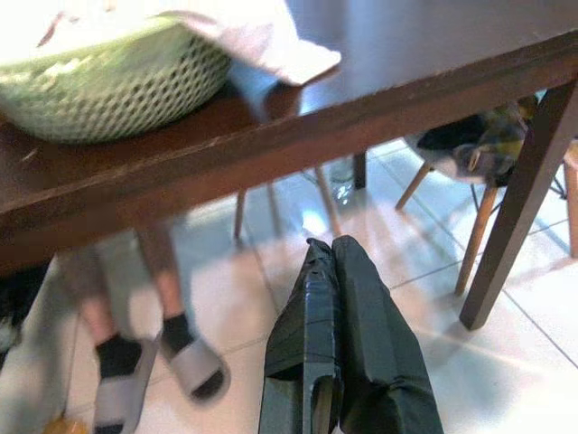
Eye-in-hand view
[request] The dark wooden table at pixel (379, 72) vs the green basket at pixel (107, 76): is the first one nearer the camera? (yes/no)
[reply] No
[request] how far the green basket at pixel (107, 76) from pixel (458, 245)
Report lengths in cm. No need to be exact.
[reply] 104 centimetres
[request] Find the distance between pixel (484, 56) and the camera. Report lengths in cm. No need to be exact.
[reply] 37 centimetres
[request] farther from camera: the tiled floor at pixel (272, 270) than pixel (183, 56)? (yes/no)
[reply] Yes
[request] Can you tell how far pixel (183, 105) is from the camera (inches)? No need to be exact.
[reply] 14 inches
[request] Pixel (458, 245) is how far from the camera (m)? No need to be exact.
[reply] 1.09 metres
